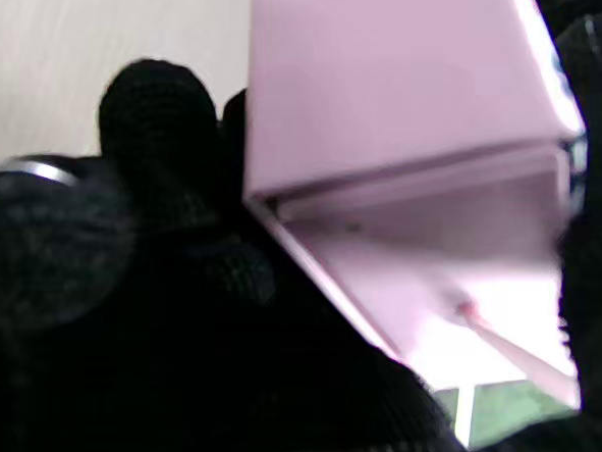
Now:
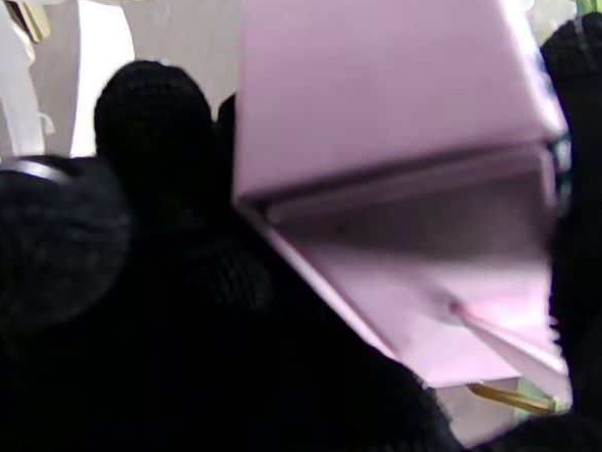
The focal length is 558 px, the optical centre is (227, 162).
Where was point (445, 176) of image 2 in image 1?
moved
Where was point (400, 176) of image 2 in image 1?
moved
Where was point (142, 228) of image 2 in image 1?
on the gripper
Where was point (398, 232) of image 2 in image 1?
on the gripper
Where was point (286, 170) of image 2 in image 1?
moved
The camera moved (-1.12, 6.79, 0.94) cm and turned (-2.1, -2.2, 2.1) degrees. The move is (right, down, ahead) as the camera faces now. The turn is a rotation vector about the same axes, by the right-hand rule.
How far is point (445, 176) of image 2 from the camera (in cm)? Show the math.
In image 1: it moved, so can't triangulate
Depth by eye ≈ 6.4 cm
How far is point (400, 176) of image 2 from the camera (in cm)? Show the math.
In image 1: it moved, so can't triangulate
Depth by eye ≈ 6.5 cm
